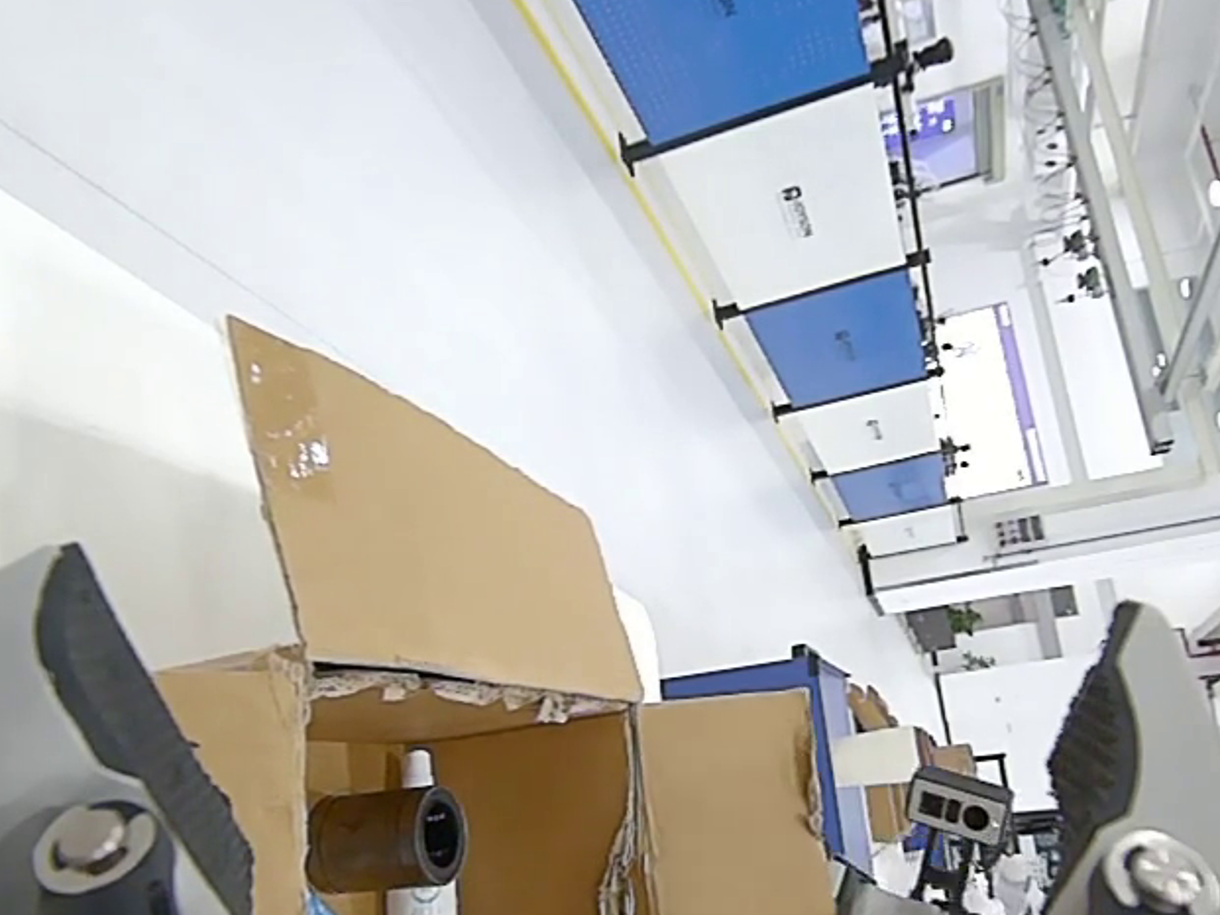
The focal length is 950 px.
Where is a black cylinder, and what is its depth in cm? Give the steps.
Pixel: (384, 835)
Opposite edges: (380, 792), (391, 888)
Size in pixels = sqrt((391 - 380)^2 + (888 - 792)^2) = 97 px
Physical size: about 4.9 cm
Distance from the camera = focal length * physical size / size in pixels = 950 * 4.9 / 97 = 48.0 cm
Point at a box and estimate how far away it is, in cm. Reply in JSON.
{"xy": [645, 900], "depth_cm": 53.3}
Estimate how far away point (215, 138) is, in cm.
156.0
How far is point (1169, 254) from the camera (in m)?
7.109
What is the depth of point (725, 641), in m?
3.931
